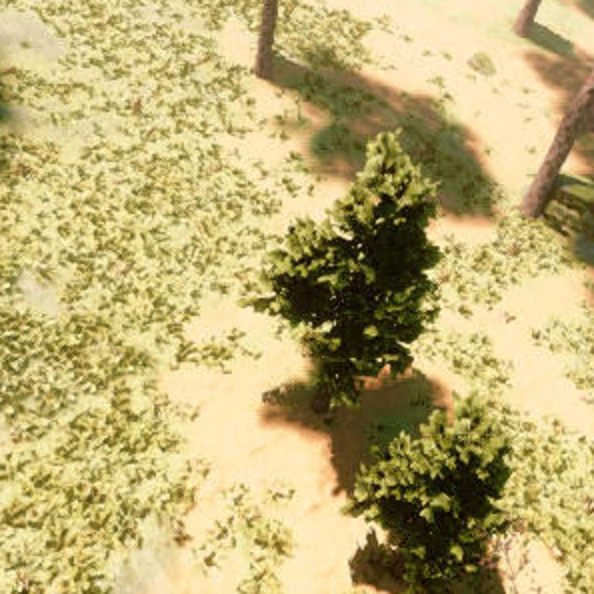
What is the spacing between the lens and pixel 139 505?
53.8ft

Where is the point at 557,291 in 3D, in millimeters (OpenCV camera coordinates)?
(10303, -326, 24624)

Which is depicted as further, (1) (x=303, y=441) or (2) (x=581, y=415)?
(2) (x=581, y=415)

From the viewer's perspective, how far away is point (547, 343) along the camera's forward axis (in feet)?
74.8

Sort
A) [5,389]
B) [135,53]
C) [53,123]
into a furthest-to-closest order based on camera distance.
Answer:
[135,53] → [53,123] → [5,389]

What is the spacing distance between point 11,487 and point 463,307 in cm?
1469

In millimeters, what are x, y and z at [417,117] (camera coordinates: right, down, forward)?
(5921, -8862, 29820)

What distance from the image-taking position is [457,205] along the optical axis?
1058 inches

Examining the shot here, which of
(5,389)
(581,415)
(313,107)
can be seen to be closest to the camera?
(5,389)

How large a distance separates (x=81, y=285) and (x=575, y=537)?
15.3 metres

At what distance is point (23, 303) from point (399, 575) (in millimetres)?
11922

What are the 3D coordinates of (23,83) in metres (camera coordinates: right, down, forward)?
(-9.84, -7.90, 23.30)

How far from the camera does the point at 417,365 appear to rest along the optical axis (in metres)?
20.7

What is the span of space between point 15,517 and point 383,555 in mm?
8276

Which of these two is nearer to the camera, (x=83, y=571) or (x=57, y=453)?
(x=83, y=571)

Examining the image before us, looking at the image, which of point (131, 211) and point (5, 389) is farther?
point (131, 211)

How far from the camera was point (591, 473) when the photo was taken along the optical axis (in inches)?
757

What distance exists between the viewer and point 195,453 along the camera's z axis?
58.3 feet

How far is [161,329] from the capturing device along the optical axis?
20.2m

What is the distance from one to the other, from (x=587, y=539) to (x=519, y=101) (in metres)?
24.0

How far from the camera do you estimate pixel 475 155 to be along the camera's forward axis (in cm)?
2973

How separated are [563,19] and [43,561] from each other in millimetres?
45082

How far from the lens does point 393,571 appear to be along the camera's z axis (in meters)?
16.1
